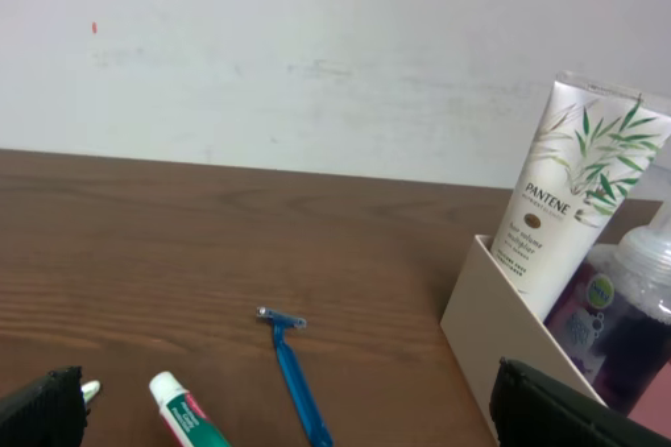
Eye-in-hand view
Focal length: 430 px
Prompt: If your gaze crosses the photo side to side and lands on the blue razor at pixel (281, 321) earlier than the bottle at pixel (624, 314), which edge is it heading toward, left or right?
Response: Right.

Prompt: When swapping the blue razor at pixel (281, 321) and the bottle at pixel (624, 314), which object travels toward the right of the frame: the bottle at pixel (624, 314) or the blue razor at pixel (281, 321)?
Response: The blue razor.

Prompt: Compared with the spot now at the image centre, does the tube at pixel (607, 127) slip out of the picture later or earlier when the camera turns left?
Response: Earlier.

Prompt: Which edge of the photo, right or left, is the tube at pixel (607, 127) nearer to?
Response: Right.

